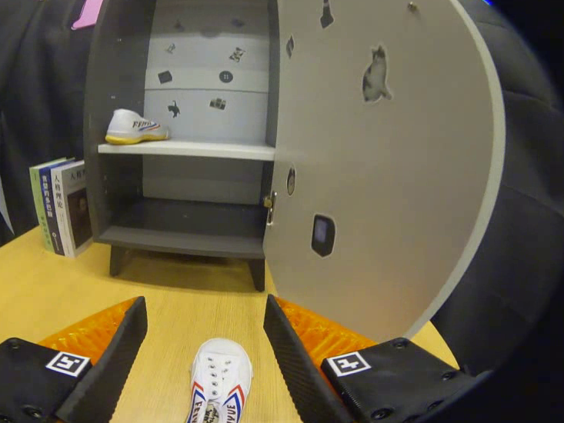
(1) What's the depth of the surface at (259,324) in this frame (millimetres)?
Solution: 384
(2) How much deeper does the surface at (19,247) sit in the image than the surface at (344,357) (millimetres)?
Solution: 297
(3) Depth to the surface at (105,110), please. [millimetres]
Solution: 347
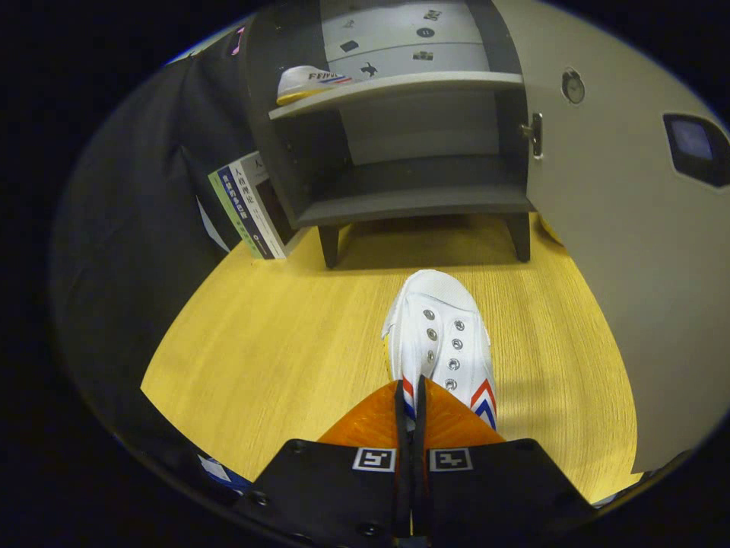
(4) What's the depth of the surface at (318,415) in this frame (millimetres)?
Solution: 232
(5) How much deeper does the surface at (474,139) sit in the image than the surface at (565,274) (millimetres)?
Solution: 138
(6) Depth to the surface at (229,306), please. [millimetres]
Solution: 433
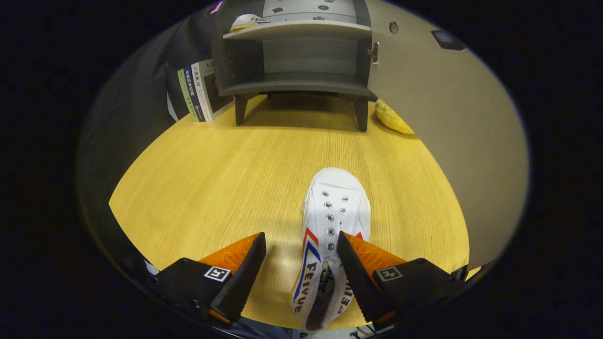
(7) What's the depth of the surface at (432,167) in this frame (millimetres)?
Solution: 247
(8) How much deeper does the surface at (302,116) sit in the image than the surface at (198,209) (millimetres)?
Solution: 161
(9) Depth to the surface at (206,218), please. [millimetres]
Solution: 188
